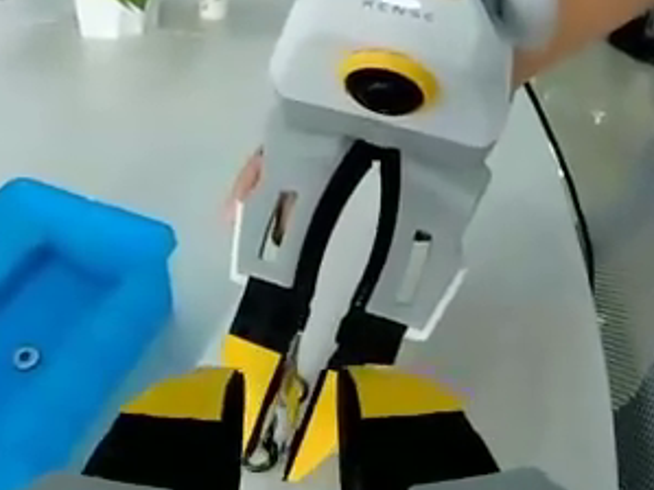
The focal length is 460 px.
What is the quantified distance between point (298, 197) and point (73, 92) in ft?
1.345

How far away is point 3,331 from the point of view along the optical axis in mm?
209

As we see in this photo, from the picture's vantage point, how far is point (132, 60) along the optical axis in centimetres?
52.1

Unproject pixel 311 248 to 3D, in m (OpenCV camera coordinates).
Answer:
(-0.005, 0.001, 0.163)

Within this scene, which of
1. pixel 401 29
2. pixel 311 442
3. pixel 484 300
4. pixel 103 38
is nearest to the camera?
pixel 401 29

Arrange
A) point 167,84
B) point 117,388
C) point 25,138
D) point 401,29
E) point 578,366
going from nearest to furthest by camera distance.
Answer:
1. point 401,29
2. point 117,388
3. point 578,366
4. point 25,138
5. point 167,84

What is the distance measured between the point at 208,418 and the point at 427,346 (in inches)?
6.96

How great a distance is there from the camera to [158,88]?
46.0 centimetres

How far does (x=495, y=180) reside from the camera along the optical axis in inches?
14.97

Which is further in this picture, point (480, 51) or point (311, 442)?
point (311, 442)

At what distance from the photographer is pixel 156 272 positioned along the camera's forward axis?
0.215 metres

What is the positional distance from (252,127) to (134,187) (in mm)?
131

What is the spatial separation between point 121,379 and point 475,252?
0.765 ft

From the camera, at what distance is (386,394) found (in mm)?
99

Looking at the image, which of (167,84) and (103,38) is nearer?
(167,84)

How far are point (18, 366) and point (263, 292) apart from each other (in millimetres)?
148

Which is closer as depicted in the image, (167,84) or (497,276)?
(497,276)

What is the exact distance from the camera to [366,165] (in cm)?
17.1

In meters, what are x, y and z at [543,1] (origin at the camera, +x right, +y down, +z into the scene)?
(0.065, -0.067, 0.109)

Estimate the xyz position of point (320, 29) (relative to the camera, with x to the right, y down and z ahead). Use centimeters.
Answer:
(-0.1, -5.5, 10.9)

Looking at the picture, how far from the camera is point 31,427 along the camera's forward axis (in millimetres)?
139

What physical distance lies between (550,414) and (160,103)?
0.427 m

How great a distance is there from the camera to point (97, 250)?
0.244 m
